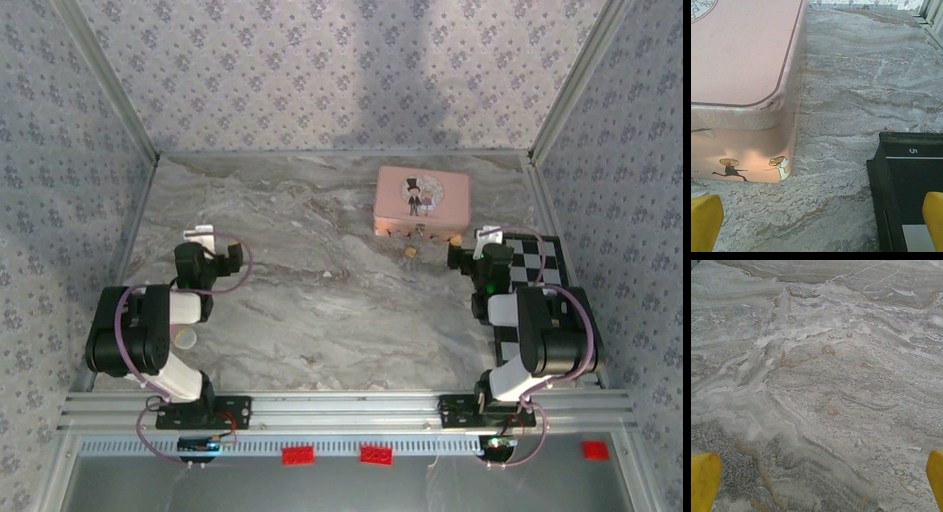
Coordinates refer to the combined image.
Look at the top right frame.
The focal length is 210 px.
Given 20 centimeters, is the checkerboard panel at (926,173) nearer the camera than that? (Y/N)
Y
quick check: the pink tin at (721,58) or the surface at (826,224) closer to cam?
pink tin at (721,58)
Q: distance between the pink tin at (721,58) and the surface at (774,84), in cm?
3.7
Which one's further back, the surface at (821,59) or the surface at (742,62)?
surface at (821,59)
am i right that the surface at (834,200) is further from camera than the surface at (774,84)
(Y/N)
Y
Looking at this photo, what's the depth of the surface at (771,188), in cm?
15.6
